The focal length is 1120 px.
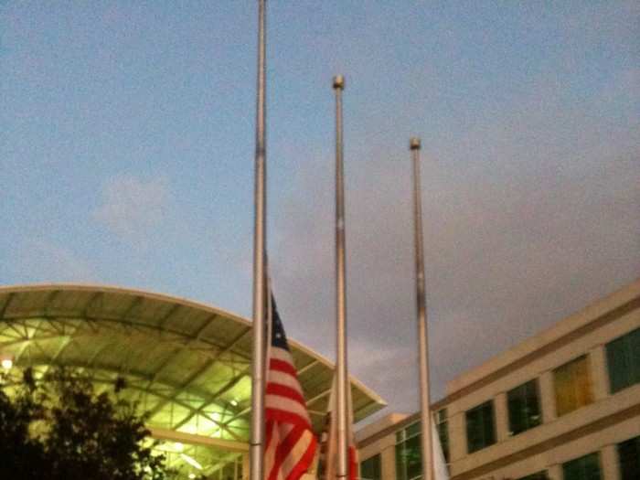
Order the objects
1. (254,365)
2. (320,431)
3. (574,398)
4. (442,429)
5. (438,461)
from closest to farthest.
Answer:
(254,365) < (438,461) < (574,398) < (442,429) < (320,431)

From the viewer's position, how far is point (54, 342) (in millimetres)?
49625

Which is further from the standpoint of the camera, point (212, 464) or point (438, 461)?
point (212, 464)

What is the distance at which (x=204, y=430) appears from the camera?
195ft

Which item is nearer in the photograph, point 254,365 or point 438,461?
point 254,365

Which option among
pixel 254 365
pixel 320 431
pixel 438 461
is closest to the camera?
pixel 254 365

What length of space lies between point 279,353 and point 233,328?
31.1 m

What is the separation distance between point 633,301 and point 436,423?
45.2 ft

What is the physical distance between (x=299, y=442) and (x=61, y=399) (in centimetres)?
609

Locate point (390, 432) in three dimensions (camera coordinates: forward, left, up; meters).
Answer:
(52.25, -3.29, -8.97)

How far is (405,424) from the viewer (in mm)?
50656

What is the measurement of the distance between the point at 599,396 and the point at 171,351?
872 inches

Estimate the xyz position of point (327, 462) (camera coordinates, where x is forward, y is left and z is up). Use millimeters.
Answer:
(21406, -148, -4232)

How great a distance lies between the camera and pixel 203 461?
6231 centimetres

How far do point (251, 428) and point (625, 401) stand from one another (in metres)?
21.3

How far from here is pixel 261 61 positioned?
71.1 ft

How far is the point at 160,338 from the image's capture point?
50.6m

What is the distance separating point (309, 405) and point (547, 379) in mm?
17500

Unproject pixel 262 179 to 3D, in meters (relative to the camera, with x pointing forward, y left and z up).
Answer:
(20.47, 1.04, 1.10)

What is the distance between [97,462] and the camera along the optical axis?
2208cm

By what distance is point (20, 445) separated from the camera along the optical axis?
20.7 meters

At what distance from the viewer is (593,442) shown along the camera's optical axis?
37.8 meters
